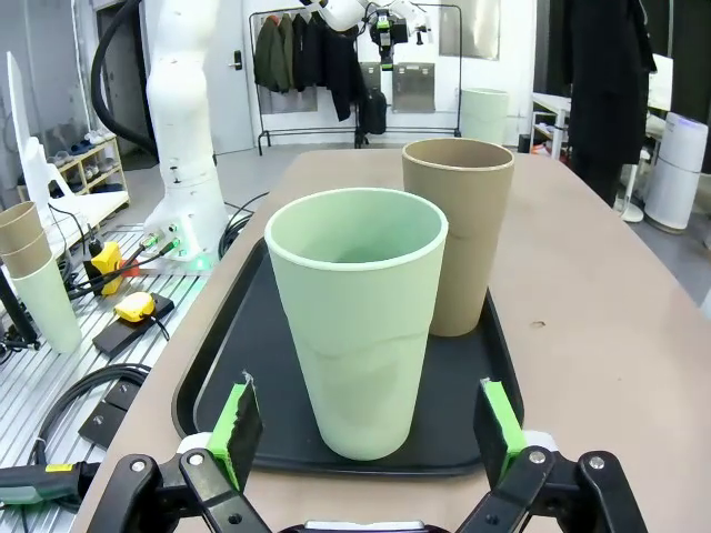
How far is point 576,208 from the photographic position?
1.942ft

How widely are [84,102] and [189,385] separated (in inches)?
165.27

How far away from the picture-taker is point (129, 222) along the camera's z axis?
2580 millimetres

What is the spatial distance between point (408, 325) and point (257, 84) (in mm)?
4055

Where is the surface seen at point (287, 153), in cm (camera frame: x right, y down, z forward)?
(-72.2, -120.1, 378.2)

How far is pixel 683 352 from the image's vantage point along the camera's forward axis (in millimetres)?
308

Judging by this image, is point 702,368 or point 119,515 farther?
point 702,368

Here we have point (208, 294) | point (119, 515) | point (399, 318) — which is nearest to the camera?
point (119, 515)

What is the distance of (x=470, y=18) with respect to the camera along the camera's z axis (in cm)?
319.9

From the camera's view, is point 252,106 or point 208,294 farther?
point 252,106

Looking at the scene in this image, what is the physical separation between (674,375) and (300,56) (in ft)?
12.04

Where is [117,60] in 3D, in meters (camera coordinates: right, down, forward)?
(-2.940, -2.606, 3.743)

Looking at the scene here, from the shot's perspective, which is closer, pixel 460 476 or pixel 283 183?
pixel 460 476

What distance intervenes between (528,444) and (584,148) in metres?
2.23

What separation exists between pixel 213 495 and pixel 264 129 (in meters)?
4.20

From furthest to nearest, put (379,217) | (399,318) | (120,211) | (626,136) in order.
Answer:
(120,211) → (626,136) → (379,217) → (399,318)

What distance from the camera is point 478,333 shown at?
35.3 cm

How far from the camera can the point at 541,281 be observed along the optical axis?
1.383 ft

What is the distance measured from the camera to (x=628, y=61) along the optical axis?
1.44 m

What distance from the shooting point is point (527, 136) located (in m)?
3.20

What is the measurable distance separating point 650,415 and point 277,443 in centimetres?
29.6

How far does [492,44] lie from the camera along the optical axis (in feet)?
10.92

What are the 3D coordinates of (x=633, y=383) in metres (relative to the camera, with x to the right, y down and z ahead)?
(0.238, 0.093, 0.287)
